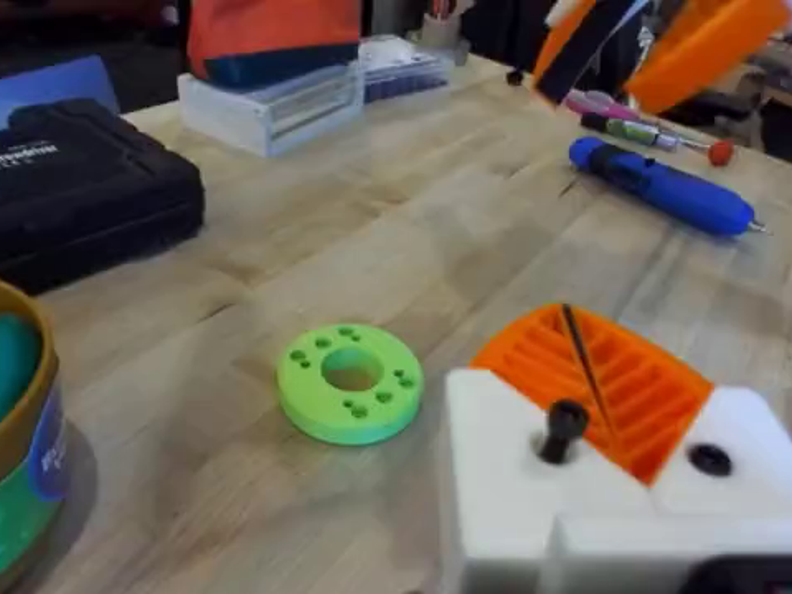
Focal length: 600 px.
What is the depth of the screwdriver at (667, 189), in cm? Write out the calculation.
Actual size ≈ 4.3 cm
Endpoints: (658, 208), (678, 170)
Apparent size = √((678 - 658)² + (208 - 170)²) = 43 px
Depth = focal length × actual size / apparent size = 600 × 4.3 / 43 = 60.0 cm
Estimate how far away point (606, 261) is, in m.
0.55
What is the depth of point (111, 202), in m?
0.41
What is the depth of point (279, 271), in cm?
46.3
